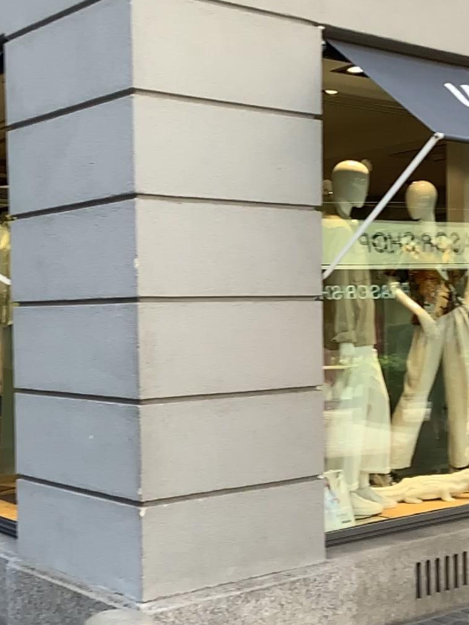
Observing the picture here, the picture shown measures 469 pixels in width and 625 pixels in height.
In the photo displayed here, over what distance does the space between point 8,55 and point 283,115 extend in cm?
133

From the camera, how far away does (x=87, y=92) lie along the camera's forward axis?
407 centimetres

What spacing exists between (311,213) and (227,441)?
3.58ft

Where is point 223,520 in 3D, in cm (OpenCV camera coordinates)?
(-5, 87, 414)

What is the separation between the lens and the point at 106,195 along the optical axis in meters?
3.97

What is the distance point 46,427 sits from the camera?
174 inches

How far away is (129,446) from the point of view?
12.9ft

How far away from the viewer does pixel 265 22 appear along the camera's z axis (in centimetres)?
429

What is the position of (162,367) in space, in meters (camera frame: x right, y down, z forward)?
(-0.29, 0.22, 3.95)

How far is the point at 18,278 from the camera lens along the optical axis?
15.1 feet

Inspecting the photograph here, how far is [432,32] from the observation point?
4.76m

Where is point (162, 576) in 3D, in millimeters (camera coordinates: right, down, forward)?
(-289, 1061, 3957)

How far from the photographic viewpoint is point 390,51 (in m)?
4.65

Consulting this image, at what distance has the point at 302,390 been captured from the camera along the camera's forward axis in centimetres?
441
